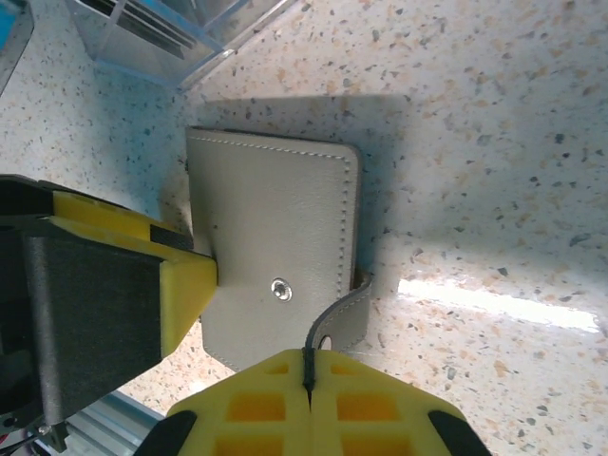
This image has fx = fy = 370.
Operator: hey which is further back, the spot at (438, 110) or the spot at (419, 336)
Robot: spot at (419, 336)
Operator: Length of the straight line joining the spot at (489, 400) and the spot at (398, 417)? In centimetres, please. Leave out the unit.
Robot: 8.5
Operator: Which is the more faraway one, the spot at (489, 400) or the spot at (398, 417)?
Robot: spot at (489, 400)
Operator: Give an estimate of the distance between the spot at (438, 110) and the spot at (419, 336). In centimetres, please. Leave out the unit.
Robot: 7.8
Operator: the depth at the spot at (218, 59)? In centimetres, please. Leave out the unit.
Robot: 14.3
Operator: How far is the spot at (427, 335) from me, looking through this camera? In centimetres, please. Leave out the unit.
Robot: 13.2
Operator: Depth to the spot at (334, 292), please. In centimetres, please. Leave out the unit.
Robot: 12.4
